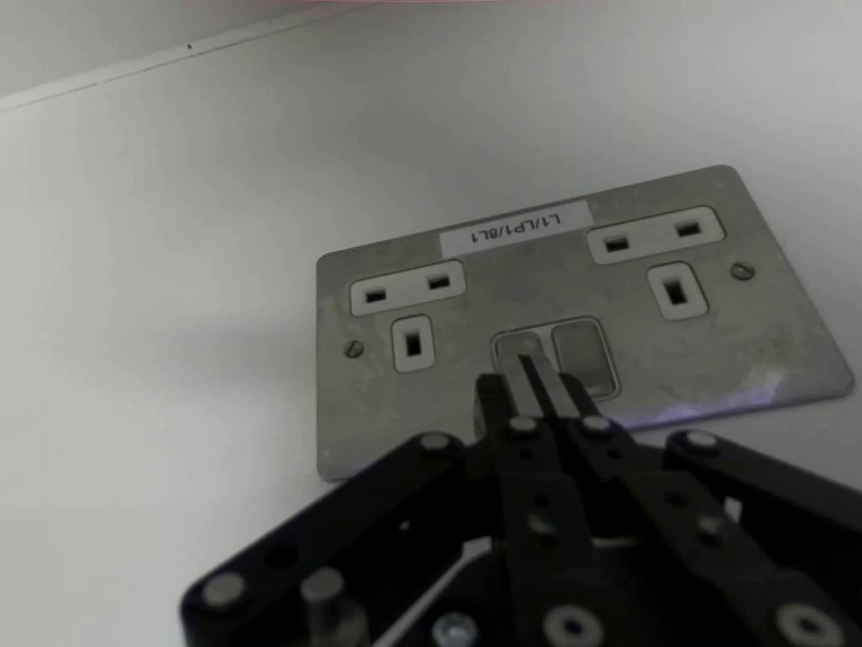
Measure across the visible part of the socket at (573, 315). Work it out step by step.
Real span: about 14.6 cm
Edges: (316, 358), (799, 278)
Span in the image = sqrt((799 - 316)^2 + (358 - 278)^2) = 490 px
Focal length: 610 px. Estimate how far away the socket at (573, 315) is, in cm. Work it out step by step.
Depth = focal length * real span / span in the image = 610 * 14.6 / 490 = 18.2 cm
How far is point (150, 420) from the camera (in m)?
0.20
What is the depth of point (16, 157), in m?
0.31
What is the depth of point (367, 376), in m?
0.19
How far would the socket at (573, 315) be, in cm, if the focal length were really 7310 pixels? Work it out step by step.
Depth = focal length * real span / span in the image = 7310 * 14.6 / 490 = 217.8 cm
